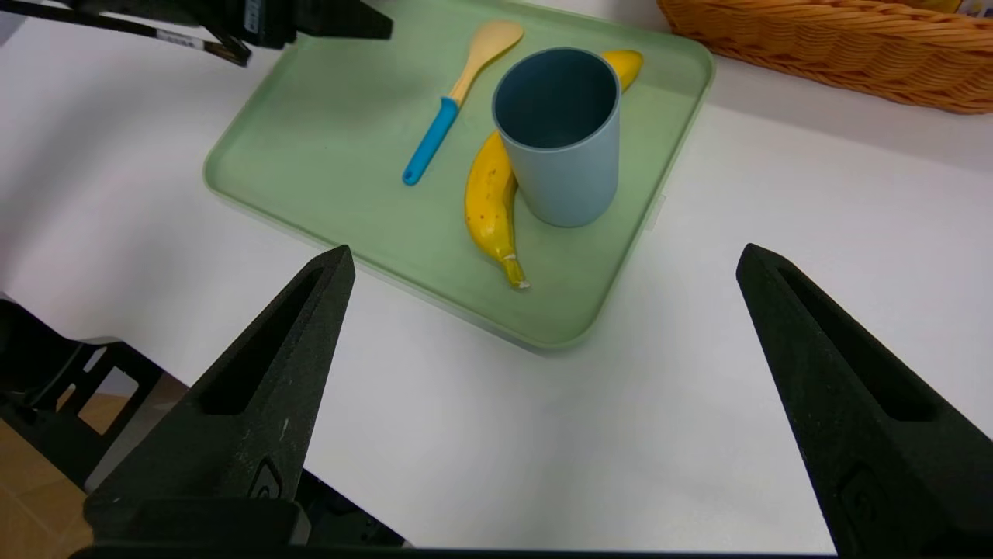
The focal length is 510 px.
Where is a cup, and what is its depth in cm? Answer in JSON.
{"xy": [556, 98], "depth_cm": 31.9}
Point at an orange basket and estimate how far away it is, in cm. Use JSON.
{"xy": [908, 55], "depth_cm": 29.8}
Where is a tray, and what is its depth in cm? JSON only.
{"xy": [312, 152], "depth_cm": 44.1}
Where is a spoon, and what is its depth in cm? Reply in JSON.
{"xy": [498, 36], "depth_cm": 43.0}
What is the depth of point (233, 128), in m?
0.463
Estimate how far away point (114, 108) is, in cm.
52.4
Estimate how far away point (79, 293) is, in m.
0.444
